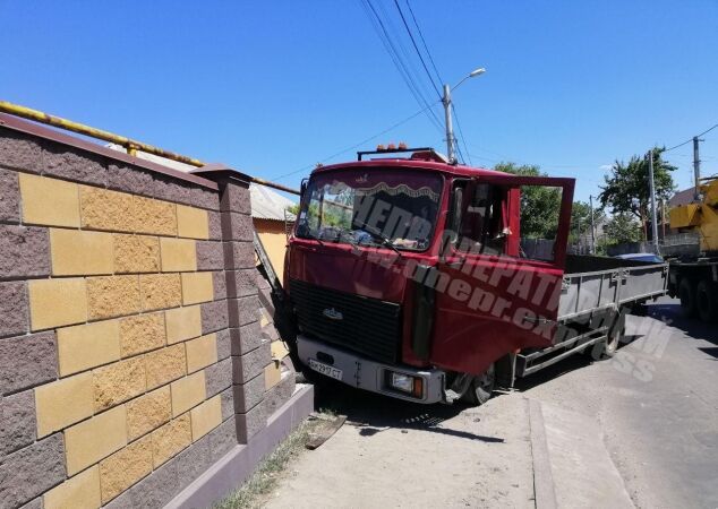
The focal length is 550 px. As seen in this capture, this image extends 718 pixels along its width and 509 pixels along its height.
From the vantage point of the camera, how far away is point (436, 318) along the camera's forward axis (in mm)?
5055

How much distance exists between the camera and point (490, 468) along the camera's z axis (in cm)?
452

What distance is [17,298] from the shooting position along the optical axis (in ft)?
7.02

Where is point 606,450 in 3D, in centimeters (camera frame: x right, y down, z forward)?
(238, 189, 533)

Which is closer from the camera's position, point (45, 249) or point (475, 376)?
point (45, 249)

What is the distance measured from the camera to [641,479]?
4.69m

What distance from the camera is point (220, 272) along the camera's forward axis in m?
3.79

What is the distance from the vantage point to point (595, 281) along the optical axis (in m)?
7.43

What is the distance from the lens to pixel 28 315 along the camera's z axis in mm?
2193

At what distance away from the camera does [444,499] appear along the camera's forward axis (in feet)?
13.0

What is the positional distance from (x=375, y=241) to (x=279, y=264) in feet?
25.5

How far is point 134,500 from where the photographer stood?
9.24 feet

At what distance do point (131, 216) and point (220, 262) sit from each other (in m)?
0.97

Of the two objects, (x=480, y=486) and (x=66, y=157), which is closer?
(x=66, y=157)

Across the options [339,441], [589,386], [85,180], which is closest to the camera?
[85,180]

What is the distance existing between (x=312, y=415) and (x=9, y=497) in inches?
142

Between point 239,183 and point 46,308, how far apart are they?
6.58 feet

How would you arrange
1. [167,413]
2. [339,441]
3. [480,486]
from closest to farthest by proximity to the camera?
[167,413] < [480,486] < [339,441]

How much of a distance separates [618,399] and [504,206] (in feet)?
10.0

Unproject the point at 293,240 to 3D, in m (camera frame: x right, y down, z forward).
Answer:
(-0.70, -0.15, 5.91)

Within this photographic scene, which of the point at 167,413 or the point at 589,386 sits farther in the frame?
the point at 589,386

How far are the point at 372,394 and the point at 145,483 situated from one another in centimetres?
387

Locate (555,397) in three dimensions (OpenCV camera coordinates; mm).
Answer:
(2468, 1799, 6945)
